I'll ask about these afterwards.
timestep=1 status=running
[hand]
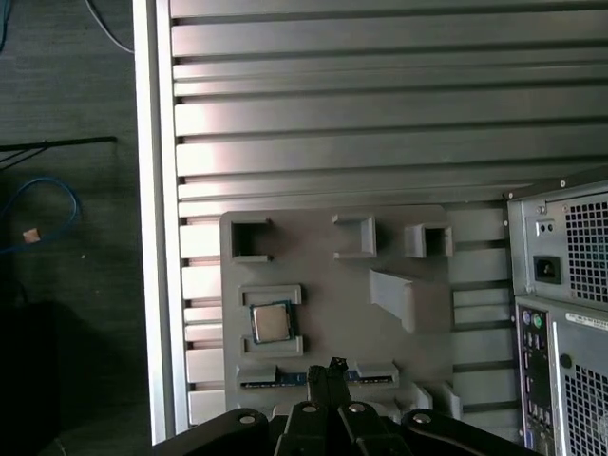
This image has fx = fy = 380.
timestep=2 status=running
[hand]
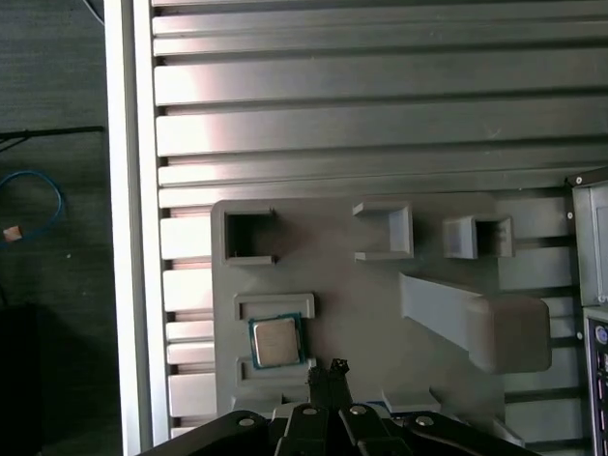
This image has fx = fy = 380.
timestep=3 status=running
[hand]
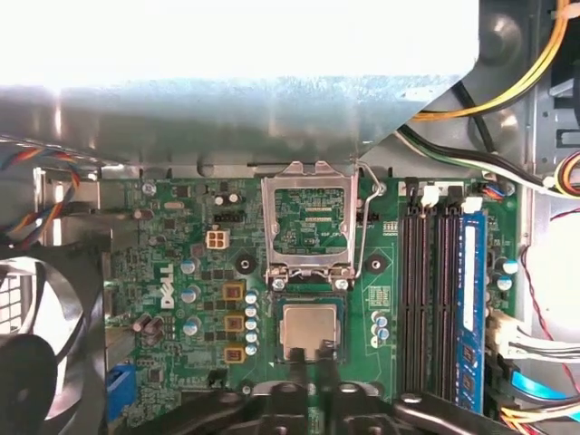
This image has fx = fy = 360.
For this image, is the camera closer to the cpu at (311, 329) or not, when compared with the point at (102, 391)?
no

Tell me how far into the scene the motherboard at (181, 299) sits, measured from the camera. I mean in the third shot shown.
0.211 m

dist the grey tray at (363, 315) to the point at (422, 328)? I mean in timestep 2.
0.047 m

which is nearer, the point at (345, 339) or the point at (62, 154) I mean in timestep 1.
the point at (345, 339)

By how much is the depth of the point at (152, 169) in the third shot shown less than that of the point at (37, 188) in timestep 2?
0.932 m

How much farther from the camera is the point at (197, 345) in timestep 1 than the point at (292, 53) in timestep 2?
0.062 m

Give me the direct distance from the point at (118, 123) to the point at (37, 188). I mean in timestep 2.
1.083 m

